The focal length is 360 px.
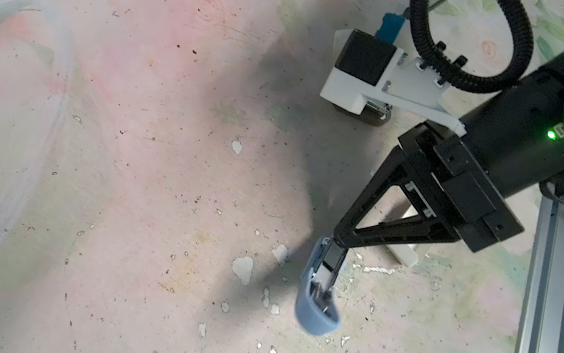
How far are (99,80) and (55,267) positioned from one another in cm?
15.0

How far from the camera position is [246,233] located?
29.4cm

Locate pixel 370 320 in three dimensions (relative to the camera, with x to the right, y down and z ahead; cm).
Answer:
(6.9, 11.3, 31.8)

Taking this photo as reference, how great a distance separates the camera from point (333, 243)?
0.299 metres

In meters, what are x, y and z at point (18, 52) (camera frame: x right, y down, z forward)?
(-0.217, -0.096, 0.259)

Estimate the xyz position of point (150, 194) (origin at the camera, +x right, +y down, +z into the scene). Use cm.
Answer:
(-10.5, 1.4, 26.8)

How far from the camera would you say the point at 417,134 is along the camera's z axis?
268 millimetres

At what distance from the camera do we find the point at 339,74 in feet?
0.873

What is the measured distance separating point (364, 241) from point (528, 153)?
0.348ft

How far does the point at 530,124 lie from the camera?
0.246 m

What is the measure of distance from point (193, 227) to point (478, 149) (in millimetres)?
196

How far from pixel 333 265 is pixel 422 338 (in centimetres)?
11.1

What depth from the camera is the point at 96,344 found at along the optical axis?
0.216 metres

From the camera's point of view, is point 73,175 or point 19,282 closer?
point 19,282

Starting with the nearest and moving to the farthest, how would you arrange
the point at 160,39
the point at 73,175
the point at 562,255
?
the point at 73,175 < the point at 160,39 < the point at 562,255

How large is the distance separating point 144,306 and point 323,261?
13.8cm

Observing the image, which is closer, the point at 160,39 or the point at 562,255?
the point at 160,39

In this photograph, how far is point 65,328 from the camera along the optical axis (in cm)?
21.1

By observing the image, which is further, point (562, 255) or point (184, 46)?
point (562, 255)

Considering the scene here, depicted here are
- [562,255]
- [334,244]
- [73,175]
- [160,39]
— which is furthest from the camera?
[562,255]

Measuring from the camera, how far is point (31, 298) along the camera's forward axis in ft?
0.679

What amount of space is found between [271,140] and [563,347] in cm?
33.1

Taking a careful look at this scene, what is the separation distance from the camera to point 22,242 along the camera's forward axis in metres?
0.215
